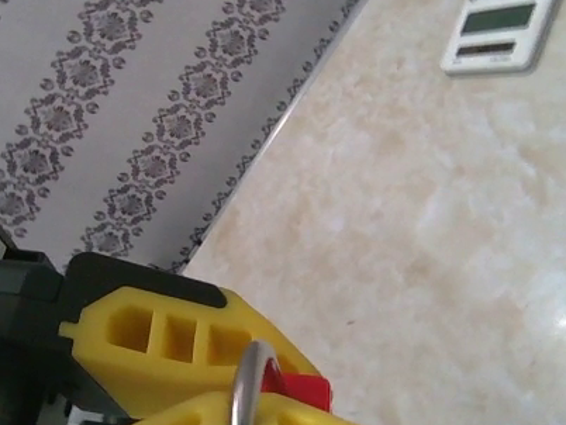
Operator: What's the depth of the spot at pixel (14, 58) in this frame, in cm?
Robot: 56
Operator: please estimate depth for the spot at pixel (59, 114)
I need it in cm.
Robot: 61
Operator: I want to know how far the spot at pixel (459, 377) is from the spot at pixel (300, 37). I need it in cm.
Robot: 47
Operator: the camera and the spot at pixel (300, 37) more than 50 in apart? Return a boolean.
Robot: false
